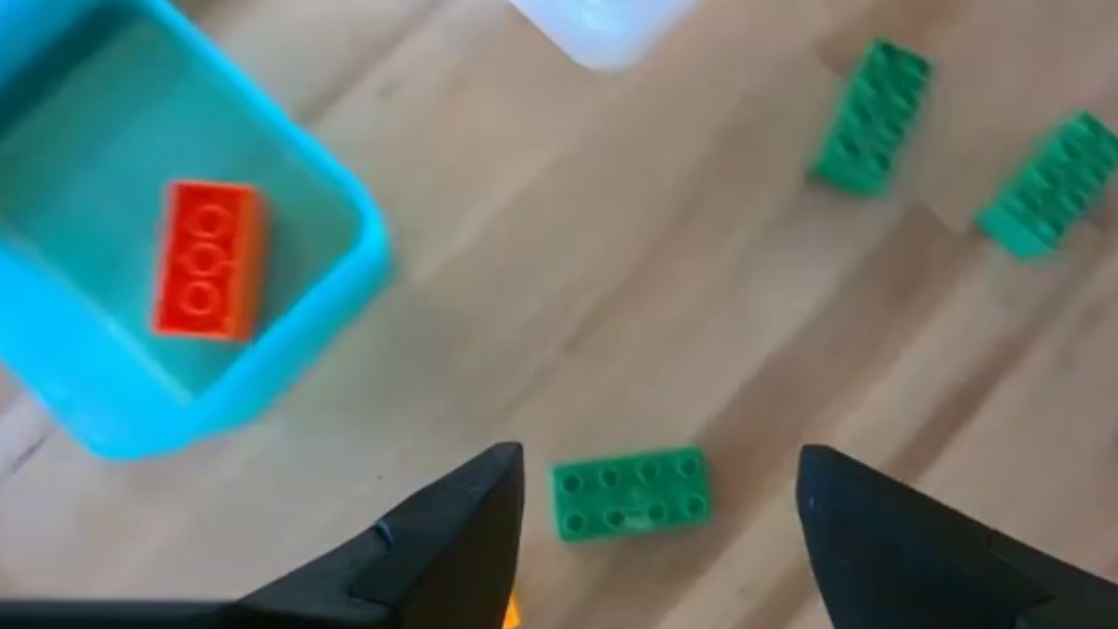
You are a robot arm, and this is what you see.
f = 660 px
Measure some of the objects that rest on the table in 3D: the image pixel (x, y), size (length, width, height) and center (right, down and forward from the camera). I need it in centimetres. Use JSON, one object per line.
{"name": "orange plastic object", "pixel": [212, 266], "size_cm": [6.4, 3.7, 2.4], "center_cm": [-14.4, -2.1, 29.3]}

